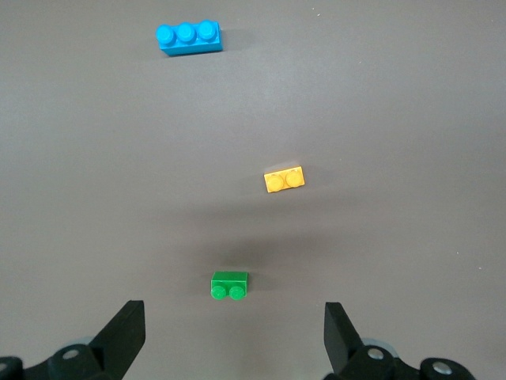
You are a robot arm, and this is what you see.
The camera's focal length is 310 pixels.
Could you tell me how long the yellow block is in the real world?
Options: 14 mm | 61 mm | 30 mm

61 mm

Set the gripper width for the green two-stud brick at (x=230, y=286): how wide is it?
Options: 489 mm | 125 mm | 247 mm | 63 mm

63 mm

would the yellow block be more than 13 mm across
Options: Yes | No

Yes

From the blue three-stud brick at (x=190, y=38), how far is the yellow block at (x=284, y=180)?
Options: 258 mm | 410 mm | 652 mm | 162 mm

258 mm

